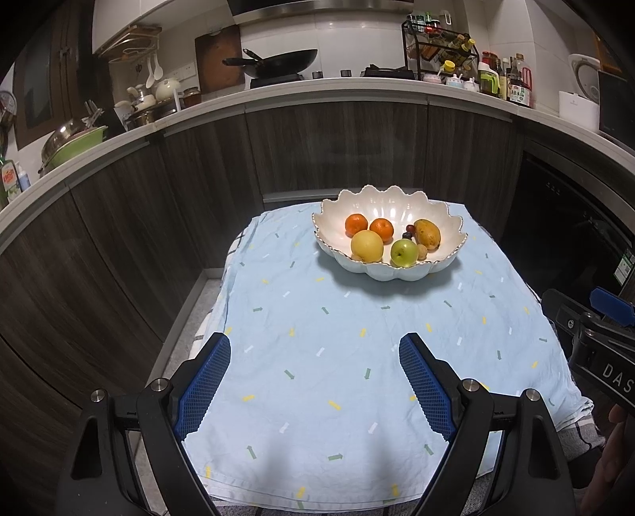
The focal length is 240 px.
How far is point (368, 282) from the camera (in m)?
0.389
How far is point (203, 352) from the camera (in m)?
0.089
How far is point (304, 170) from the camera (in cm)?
76.7
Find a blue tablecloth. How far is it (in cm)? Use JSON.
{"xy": [357, 357], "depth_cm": 28.6}
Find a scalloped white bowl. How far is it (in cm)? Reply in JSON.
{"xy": [397, 208], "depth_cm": 50.0}
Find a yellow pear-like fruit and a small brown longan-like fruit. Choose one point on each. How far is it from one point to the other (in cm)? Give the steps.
Yellow pear-like fruit: pixel (367, 245), depth ≈ 38.1 cm
Small brown longan-like fruit: pixel (422, 251), depth ≈ 39.4 cm
Offset across the image ≈ 10.3 cm
Depth offset = 39.4 − 38.1 = 1.3 cm
Distance = √(offset across the image² + depth offset²) = √(10.3² + 1.3²) = 10.4 cm
